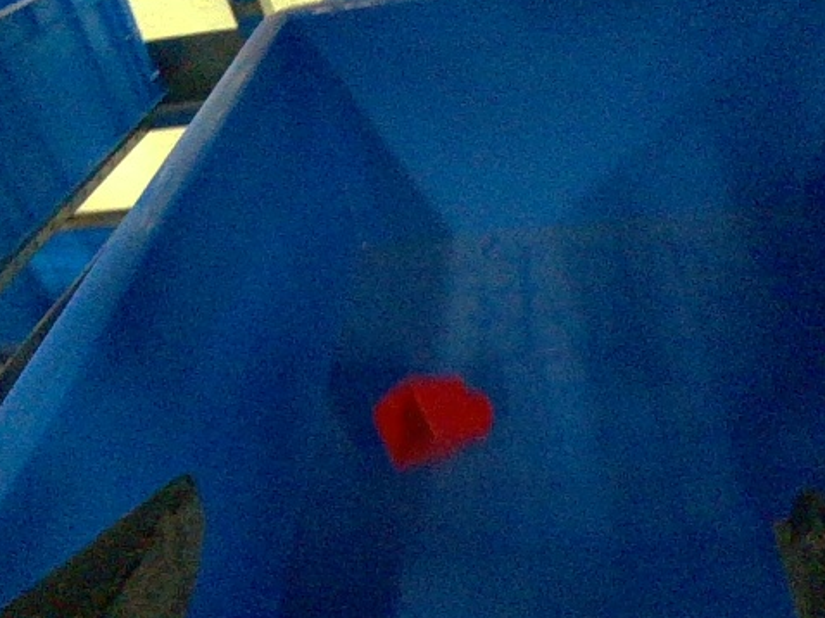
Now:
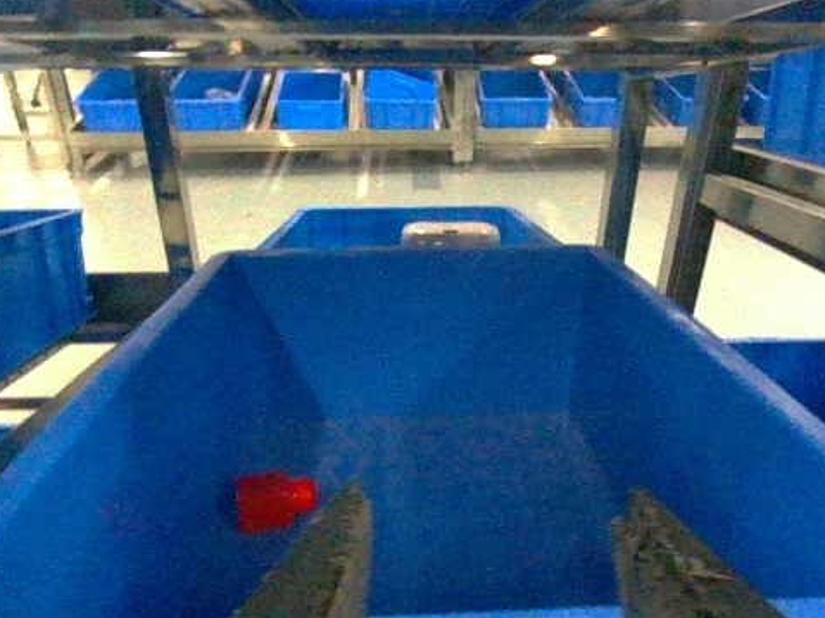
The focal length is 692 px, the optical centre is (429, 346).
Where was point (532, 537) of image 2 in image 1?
[768, 431]
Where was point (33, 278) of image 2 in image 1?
[76, 61]
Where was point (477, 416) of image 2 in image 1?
[664, 220]
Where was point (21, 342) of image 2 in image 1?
[82, 146]
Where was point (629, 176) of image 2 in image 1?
out of view
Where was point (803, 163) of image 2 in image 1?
out of view
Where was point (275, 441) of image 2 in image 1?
[388, 275]
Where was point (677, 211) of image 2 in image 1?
out of view
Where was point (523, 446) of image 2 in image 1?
[739, 267]
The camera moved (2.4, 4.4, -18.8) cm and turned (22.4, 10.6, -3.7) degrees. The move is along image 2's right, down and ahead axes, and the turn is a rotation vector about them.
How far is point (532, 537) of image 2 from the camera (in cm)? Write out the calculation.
Same point in image 1: (768, 431)
Lens distortion: small
Without the rotation = (768, 431) rotated by (-22.4, -10.6, 3.7) degrees = (639, 738)
Disparity in y = 738 - 537 = 201 px
Pixels from centre = 738 - 346 = 392 px
Depth = (focal length × move down - pixels from centre × move ahead) / disparity = (692 × 4.4 - 392 × (-18.8)) / 201 = (3044.8 - (-7369.6)) / 201 = 10414.4 / 201 = 51.8 cm
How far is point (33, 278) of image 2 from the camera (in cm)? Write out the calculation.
Same point in image 1: (76, 61)
Lens distortion: small
Without the rotation = (76, 61) rotated by (-22.4, -10.6, 3.7) degrees = (-51, 306)
Disparity in x = -51 - 33 = -84 px
Pixels from centre = -51 - 429 = -480 px
Depth = (focal length × move right - pixels from centre × move ahead) / disparity = (692 × 2.4 - (-480) × (-18.8)) / (-84) = (1660.8 - 9024) / (-84) = -7363.2 / (-84) = 87.7 cm
